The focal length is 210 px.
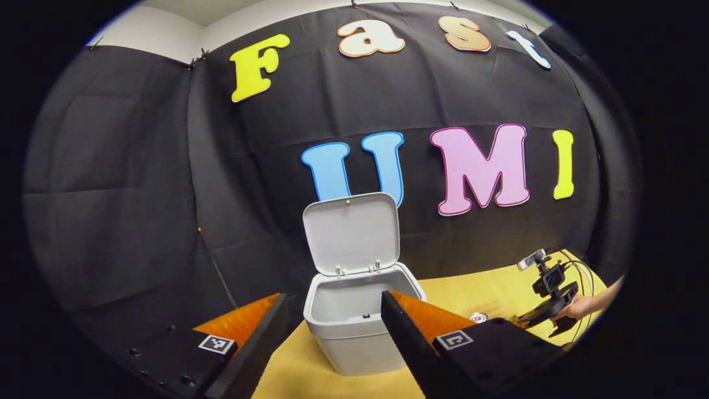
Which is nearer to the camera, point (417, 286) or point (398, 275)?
point (417, 286)

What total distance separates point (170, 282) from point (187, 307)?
0.140m

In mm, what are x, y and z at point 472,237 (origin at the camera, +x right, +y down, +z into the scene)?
(446, 159, 677)

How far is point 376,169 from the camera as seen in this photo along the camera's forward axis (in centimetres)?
66.7

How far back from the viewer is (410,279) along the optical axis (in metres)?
0.406

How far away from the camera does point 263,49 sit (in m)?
0.580

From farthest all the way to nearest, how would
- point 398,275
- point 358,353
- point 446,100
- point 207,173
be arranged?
point 207,173, point 446,100, point 398,275, point 358,353

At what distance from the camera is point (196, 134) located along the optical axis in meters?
0.612

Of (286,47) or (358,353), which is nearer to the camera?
(358,353)

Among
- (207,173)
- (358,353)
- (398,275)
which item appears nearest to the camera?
(358,353)

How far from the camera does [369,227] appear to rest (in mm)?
438

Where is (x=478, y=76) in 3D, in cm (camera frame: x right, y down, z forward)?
(45.1, -48.1, 50.9)

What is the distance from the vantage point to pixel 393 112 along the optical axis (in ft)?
2.010

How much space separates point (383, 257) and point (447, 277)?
503 millimetres

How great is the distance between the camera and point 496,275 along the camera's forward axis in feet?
2.191

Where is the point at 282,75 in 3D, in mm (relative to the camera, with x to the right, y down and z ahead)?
(-255, -526, 612)

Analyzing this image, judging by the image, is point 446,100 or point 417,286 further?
point 446,100

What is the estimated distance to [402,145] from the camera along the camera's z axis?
0.643 metres

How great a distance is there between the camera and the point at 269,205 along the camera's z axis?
2.502ft

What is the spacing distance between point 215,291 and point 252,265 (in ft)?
0.712

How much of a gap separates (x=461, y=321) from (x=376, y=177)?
0.608m

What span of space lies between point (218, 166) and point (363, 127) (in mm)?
572

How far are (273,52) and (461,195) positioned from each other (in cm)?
92.9
